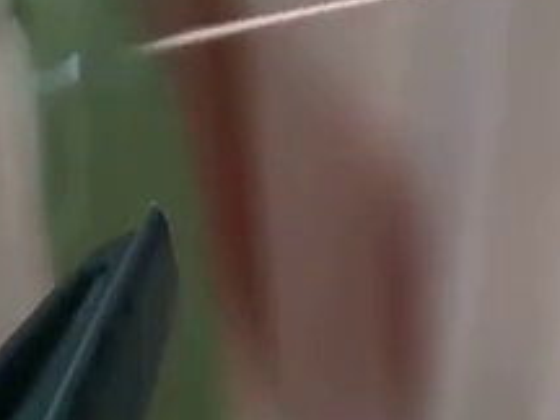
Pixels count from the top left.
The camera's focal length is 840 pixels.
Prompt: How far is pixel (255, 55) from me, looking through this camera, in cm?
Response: About 73.3 centimeters.

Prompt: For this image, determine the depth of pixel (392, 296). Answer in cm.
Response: About 83.8 centimeters.

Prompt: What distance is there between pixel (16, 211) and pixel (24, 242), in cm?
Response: About 3.9 centimeters.

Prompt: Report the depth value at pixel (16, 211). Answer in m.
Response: About 0.933 meters.

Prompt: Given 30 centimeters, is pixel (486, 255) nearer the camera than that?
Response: No.

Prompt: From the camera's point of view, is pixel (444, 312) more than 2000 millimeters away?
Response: No.

